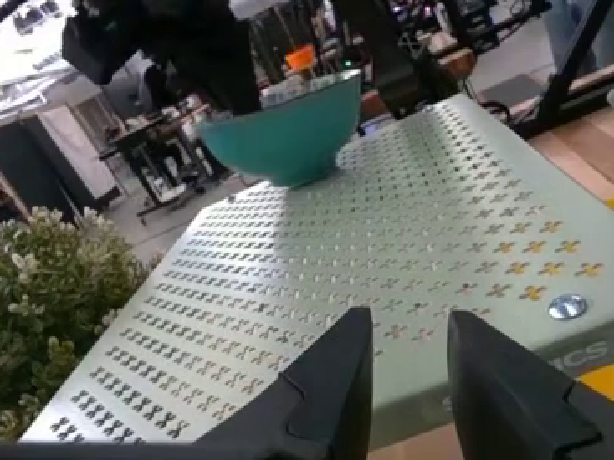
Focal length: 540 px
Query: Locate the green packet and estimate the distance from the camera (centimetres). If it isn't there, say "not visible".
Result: not visible
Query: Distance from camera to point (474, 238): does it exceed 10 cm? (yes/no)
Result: yes
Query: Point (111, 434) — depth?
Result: 17.7 cm
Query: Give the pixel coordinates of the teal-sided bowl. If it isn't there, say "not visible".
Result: (285, 126)
